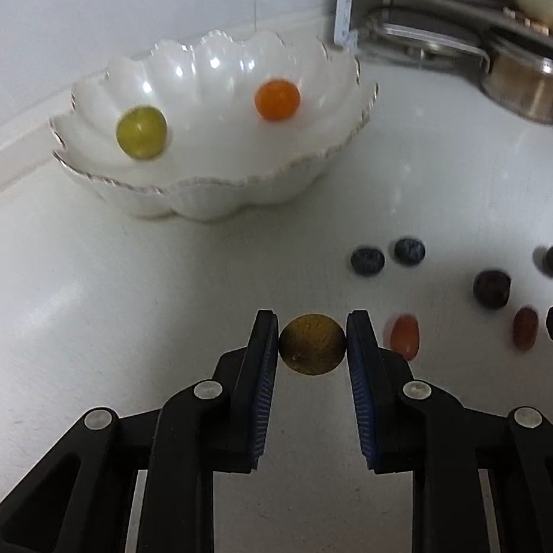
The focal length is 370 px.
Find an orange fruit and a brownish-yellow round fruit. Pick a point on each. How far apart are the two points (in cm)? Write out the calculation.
Orange fruit: pixel (277, 99), depth ≈ 34.1 cm
Brownish-yellow round fruit: pixel (313, 346), depth ≈ 11.3 cm
Gap across the image ≈ 16.5 cm
Depth gap = 34.1 - 11.3 = 22.8 cm
Total distance = √(gap across the image² + depth gap²) = √(16.5² + 22.8²) = 28.1 cm
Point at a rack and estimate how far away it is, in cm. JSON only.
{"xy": [490, 18], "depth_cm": 36.1}
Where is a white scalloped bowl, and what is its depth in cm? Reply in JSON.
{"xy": [220, 192], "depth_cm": 21.0}
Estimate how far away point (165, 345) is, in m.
0.203
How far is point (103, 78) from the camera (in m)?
0.320
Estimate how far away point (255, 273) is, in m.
0.244
